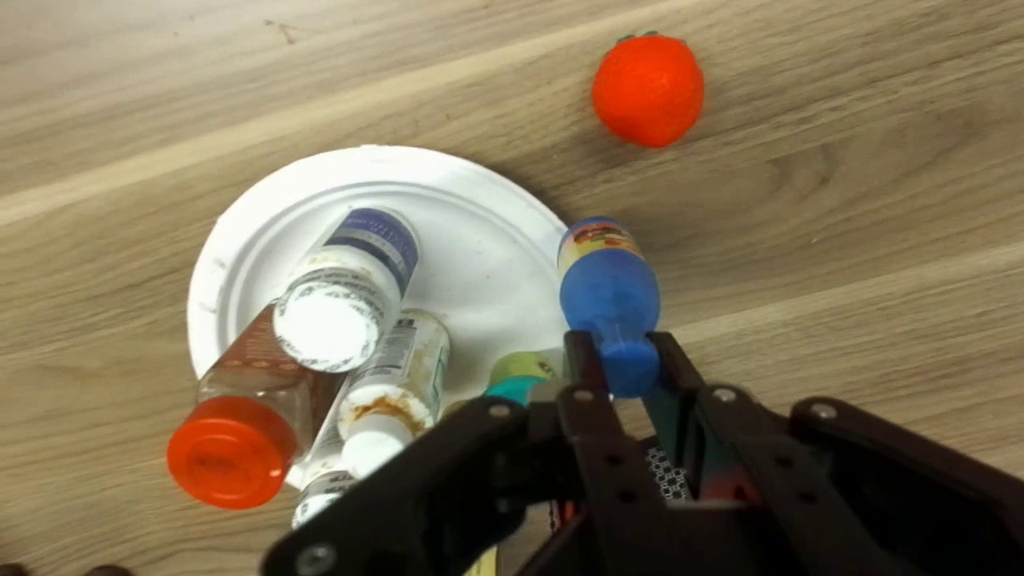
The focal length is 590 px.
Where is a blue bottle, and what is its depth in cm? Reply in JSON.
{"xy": [610, 291], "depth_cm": 18.7}
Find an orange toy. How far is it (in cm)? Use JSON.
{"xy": [649, 90], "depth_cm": 22.5}
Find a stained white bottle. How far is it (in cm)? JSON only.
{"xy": [403, 359], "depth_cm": 26.1}
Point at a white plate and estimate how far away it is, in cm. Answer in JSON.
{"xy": [496, 264], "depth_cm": 29.7}
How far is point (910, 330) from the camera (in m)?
0.315
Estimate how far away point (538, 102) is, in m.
0.268
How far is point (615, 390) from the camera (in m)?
0.160
